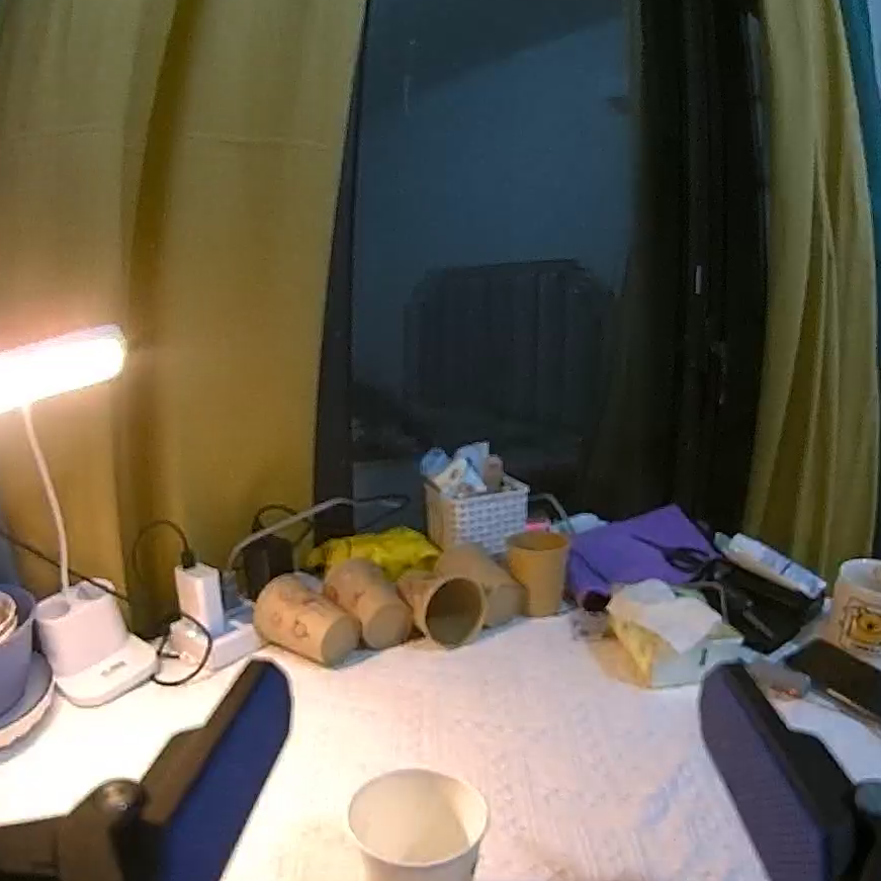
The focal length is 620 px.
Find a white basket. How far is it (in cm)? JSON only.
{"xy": [486, 519], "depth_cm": 72.2}
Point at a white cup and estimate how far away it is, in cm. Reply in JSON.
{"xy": [419, 825], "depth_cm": 31.9}
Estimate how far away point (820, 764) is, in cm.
7.8
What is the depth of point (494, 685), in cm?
55.2
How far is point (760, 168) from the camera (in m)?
1.050
